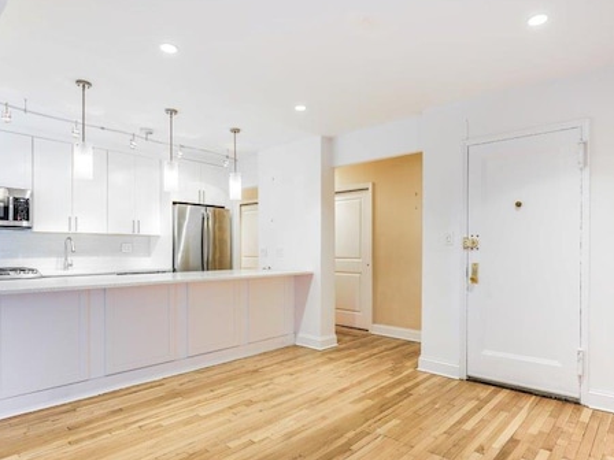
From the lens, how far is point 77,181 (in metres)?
4.98

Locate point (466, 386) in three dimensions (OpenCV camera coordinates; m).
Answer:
(1.31, 1.29, 3.22)

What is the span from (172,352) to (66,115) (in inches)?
100

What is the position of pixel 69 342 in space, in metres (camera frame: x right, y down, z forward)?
(-1.74, 0.84, 3.06)

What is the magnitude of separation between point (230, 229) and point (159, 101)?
113 inches

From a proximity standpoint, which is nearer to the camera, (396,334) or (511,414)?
(511,414)

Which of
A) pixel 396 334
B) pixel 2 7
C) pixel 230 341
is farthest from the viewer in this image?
pixel 396 334

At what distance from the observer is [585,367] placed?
2773 millimetres

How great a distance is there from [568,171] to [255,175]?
3.92 metres

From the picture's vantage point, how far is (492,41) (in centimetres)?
252

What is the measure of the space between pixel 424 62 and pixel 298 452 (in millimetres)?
2604

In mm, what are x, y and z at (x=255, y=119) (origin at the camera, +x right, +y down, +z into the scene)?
(-506, -1099, 4187)

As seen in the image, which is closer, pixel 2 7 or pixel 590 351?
pixel 2 7

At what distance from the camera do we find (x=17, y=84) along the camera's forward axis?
335 centimetres

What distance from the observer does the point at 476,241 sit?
3.37 meters

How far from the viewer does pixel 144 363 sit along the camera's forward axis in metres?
3.46

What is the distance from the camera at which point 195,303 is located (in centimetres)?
382

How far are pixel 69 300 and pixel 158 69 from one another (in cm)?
180

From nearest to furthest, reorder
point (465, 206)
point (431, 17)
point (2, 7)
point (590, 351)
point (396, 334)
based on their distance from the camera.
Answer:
point (2, 7), point (431, 17), point (590, 351), point (465, 206), point (396, 334)

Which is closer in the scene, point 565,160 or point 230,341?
point 565,160

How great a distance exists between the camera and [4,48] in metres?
2.77

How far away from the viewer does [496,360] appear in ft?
10.5

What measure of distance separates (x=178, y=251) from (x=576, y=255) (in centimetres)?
473
